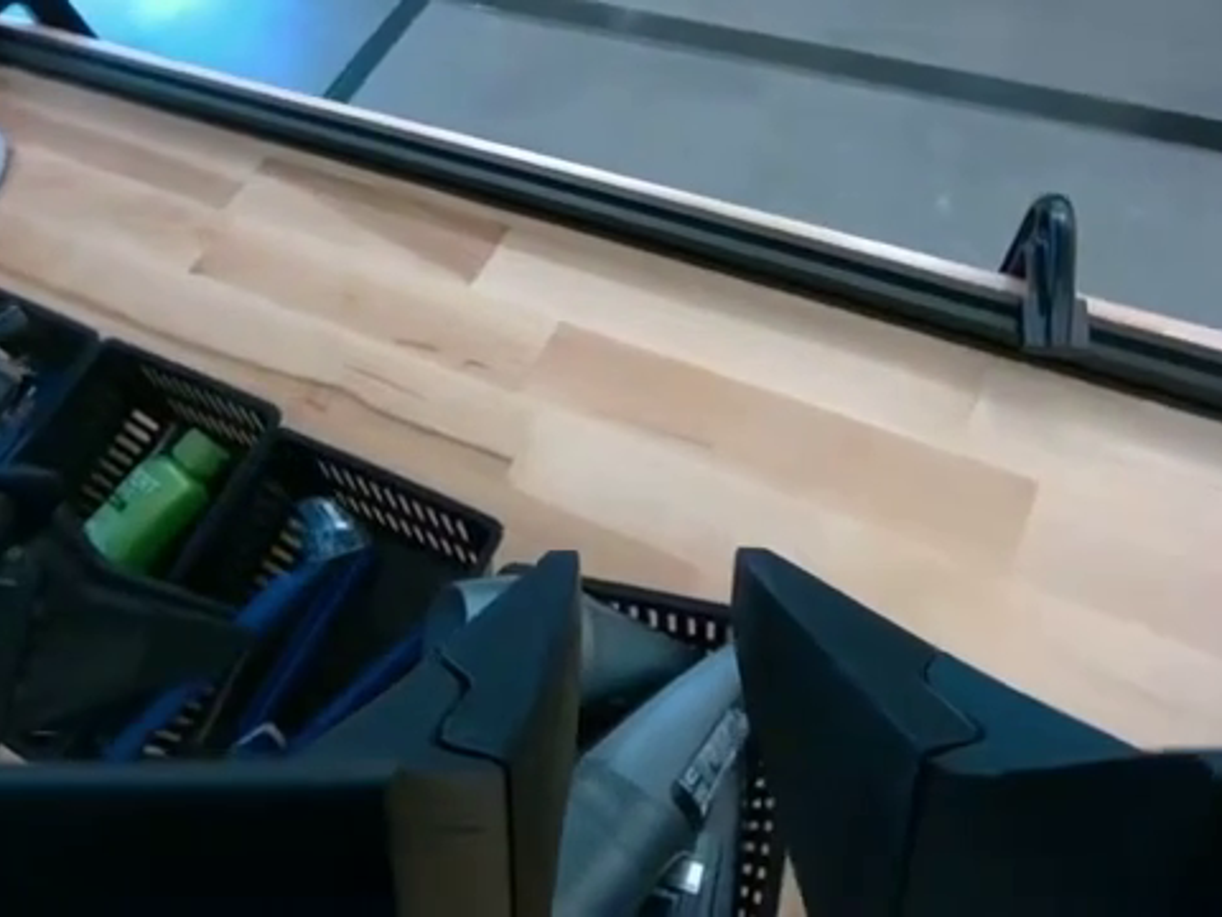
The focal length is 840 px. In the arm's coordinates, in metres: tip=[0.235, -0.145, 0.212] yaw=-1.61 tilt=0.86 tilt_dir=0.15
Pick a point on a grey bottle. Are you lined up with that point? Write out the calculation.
Grey bottle: at (637, 750)
Spot straight below the gripper: (752, 784)
Gap right in the image ≈ -0.029 m
Gap up in the image ≈ 0.002 m
Image right, in the arm's axes = (cos(yaw), sin(yaw)) = (cos(-1.61), sin(-1.61)) = (-0.039, -0.999)
Image up, in the arm's axes = (-sin(yaw), cos(yaw)) = (0.999, -0.039)
Move = gap right * image right + gap up * image up = -0.029 * (-0.039, -0.999) + 0.002 * (0.999, -0.039) = (0.003, 0.029) m
Target = tip + move = (0.235, -0.145) + (0.003, 0.029) = (0.238, -0.116) m
Distance to move = sqrt(0.003^2 + 0.029^2) = 0.029 m
Lined up (within 0.02 m)? 0.029 >= 0.02, so no
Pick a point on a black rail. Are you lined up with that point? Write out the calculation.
Black rail: at (625, 217)
Spot straight below the gripper: (752, 784)
Gap right in the image ≈ -0.041 m
Gap up in the image ≈ 0.263 m
Image right, in the arm's axes = (cos(yaw), sin(yaw)) = (cos(-1.61), sin(-1.61)) = (-0.039, -0.999)
Image up, in the arm's axes = (-sin(yaw), cos(yaw)) = (0.999, -0.039)
Move = gap right * image right + gap up * image up = -0.041 * (-0.039, -0.999) + 0.263 * (0.999, -0.039) = (0.264, 0.031) m
Target = tip + move = (0.235, -0.145) + (0.264, 0.031) = (0.499, -0.114) m
Distance to move = sqrt(0.264^2 + 0.031^2) = 0.266 m
Lined up (within 0.02 m)? 0.266 >= 0.02, so no
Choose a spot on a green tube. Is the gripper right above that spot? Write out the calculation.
Green tube: at (161, 497)
Spot straight below the gripper: (752, 784)
Gap right in the image ≈ -0.246 m
Gap up in the image ≈ 0.117 m
Image right, in the arm's axes = (cos(yaw), sin(yaw)) = (cos(-1.61), sin(-1.61)) = (-0.039, -0.999)
Image up, in the arm's axes = (-sin(yaw), cos(yaw)) = (0.999, -0.039)
Move = gap right * image right + gap up * image up = -0.246 * (-0.039, -0.999) + 0.117 * (0.999, -0.039) = (0.126, 0.241) m
Target = tip + move = (0.235, -0.145) + (0.126, 0.241) = (0.361, 0.096) m
Distance to move = sqrt(0.126^2 + 0.241^2) = 0.272 m
Lined up (within 0.02 m)? 0.272 >= 0.02, so no
